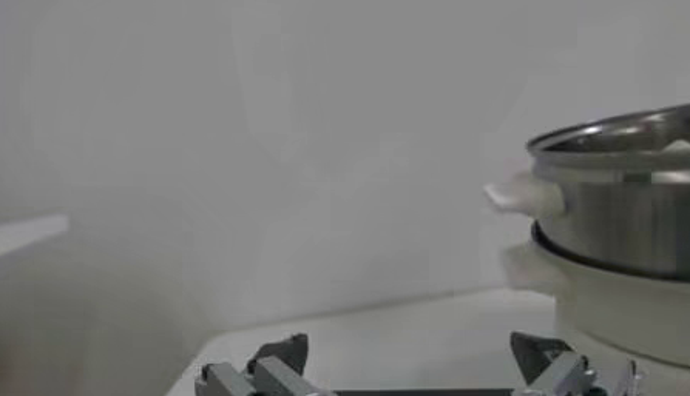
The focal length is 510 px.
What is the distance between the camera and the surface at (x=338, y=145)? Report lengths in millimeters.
676 mm.
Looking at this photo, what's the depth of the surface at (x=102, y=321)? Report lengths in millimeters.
759 mm.
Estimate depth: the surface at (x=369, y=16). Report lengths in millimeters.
644 mm.
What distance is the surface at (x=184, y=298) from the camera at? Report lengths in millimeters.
739 mm.
